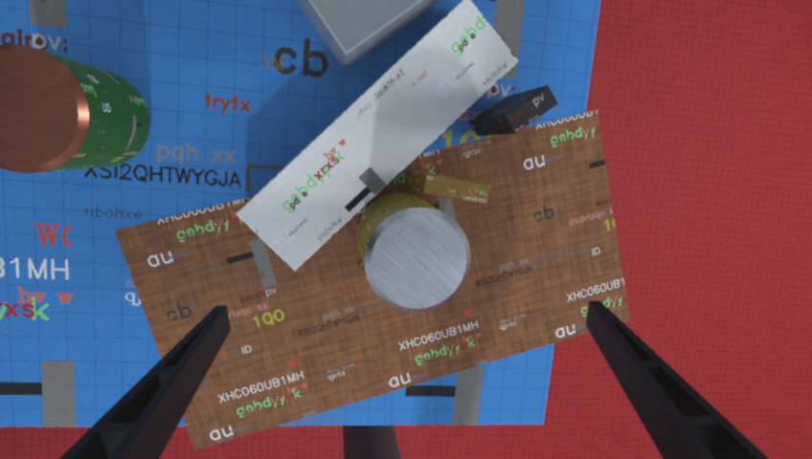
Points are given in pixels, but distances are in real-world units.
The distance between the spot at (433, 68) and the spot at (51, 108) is 0.251 metres.
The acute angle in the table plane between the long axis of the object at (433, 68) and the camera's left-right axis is 43 degrees.
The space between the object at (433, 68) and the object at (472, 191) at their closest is 0.011 metres.
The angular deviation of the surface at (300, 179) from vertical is 90 degrees.
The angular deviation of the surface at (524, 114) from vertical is 90 degrees.
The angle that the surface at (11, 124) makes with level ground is 0 degrees.
